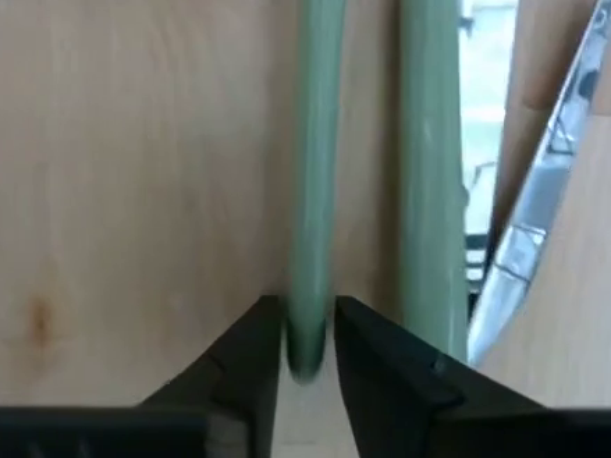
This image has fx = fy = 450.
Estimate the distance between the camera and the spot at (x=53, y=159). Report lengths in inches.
3.4 in
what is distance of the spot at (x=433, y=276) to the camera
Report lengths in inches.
4.0 in
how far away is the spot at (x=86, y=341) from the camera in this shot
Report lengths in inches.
3.6 in
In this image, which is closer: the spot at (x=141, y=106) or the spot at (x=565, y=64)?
The spot at (x=141, y=106)
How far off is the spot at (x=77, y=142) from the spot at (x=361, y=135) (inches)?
2.3 in
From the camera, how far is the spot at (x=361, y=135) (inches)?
3.9 in
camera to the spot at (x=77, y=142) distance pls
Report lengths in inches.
3.4 in
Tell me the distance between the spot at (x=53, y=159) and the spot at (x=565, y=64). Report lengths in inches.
4.5 in
